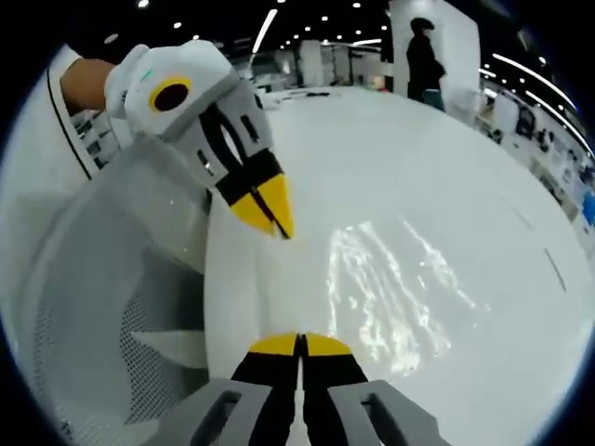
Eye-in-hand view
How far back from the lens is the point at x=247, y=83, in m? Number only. 0.113
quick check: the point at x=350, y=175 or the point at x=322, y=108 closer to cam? point at x=350, y=175
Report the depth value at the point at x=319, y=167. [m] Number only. 0.325
